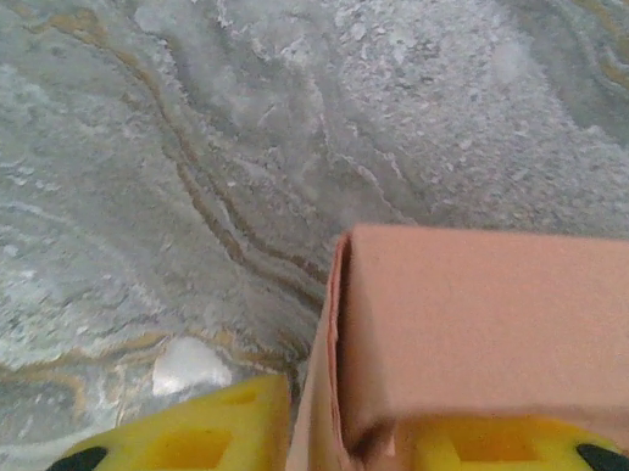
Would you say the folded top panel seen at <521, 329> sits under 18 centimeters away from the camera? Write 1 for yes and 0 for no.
1
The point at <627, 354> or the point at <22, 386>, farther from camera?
point at <22, 386>
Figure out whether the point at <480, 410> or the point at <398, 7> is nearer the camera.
point at <480, 410>
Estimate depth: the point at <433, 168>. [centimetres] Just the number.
13.9
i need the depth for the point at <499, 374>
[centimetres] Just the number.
7.1
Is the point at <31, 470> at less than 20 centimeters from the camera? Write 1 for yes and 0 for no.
1
